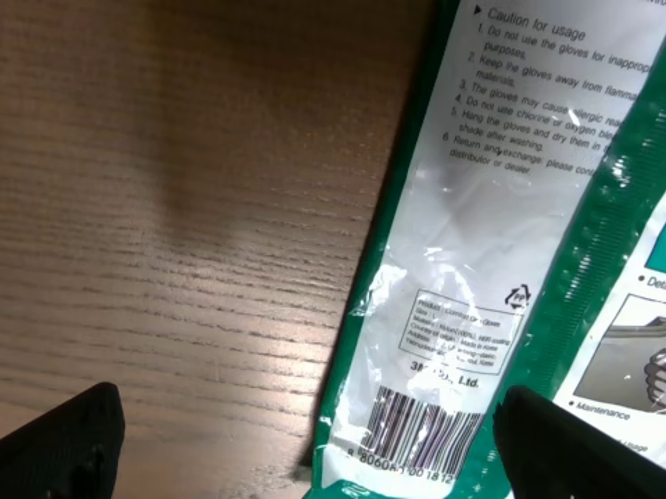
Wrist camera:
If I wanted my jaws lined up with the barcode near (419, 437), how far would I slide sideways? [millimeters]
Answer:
right: 39 mm
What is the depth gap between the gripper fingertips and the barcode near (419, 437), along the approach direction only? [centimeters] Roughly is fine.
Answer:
approximately 4 cm
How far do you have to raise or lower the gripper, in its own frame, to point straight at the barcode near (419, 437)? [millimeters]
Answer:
down: 51 mm
